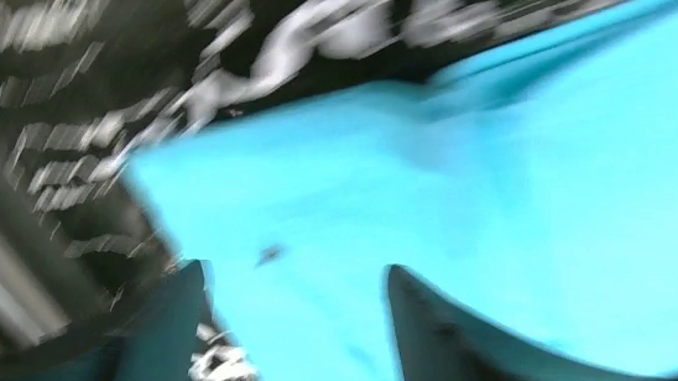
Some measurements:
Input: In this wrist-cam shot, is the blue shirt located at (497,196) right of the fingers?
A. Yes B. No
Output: A
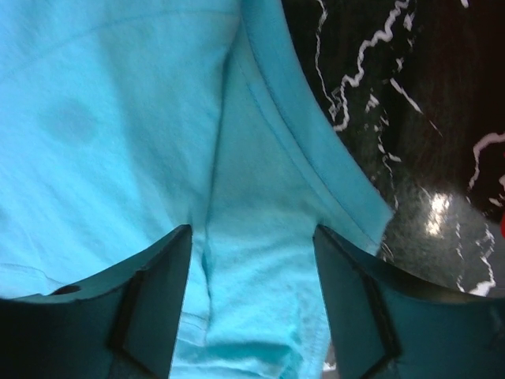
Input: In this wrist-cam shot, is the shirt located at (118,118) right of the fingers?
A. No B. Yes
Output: A
